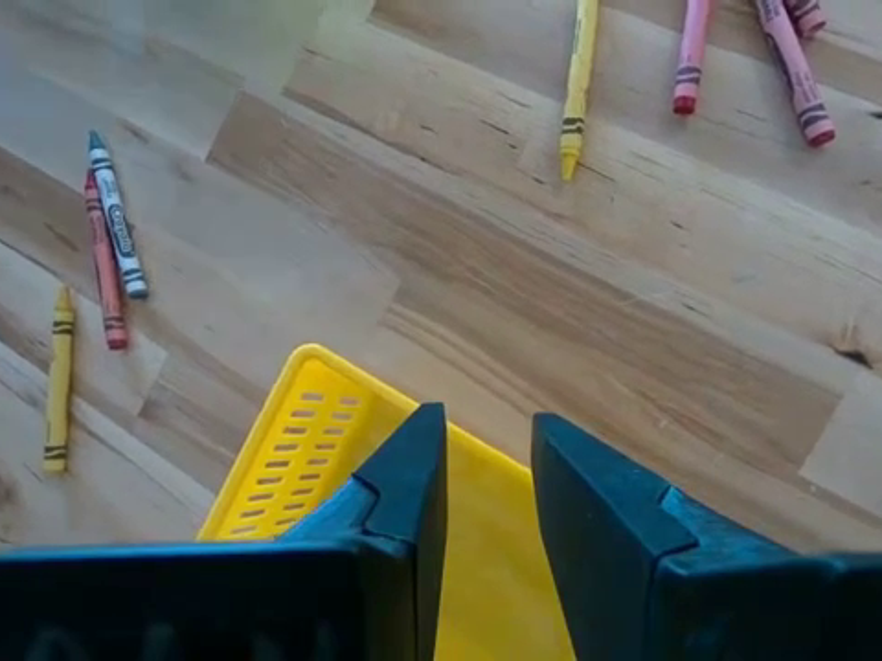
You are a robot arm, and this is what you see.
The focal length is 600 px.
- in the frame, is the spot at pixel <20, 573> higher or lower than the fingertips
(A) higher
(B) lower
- (B)
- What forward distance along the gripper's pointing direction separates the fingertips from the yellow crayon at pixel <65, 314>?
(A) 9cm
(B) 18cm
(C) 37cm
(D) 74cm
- (B)
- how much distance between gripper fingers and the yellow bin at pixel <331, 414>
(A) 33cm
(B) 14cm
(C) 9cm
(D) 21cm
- (B)
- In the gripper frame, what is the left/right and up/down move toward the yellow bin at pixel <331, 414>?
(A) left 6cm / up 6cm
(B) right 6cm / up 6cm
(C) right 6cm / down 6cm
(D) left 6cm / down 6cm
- (D)
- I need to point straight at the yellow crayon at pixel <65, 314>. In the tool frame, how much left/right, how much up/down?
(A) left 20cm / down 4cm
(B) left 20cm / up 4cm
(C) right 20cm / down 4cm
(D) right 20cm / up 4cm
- (A)
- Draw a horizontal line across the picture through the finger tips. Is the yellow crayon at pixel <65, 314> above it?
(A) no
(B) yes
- (B)
